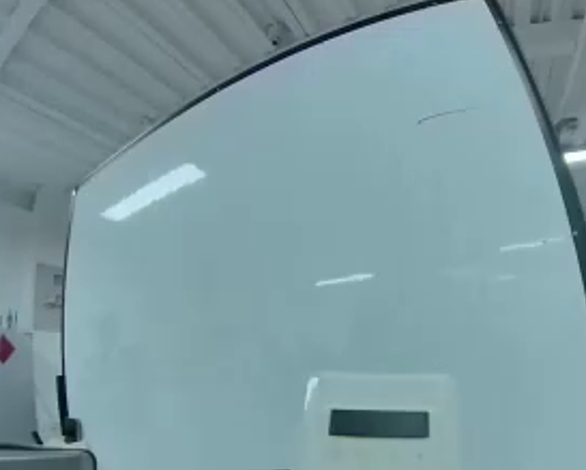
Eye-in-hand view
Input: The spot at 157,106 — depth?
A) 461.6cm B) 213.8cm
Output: B)
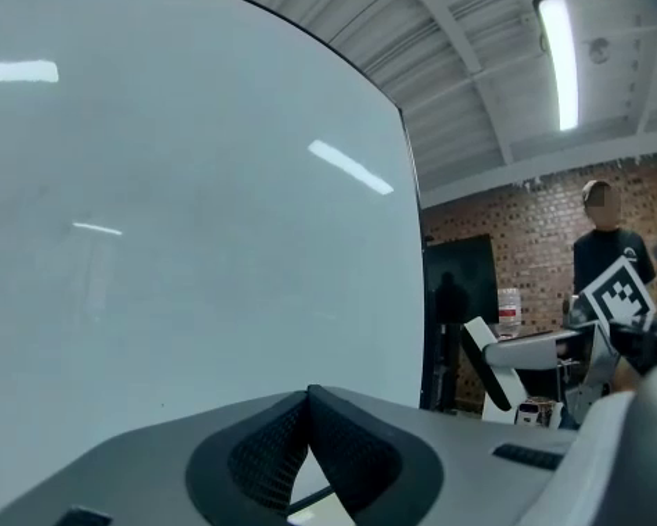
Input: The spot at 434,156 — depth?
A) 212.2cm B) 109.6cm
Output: A)
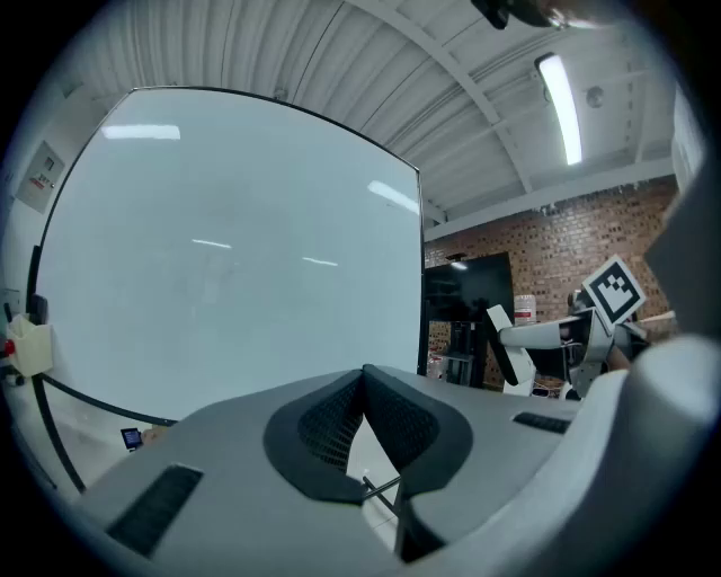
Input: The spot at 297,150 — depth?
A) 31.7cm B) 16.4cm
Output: A)
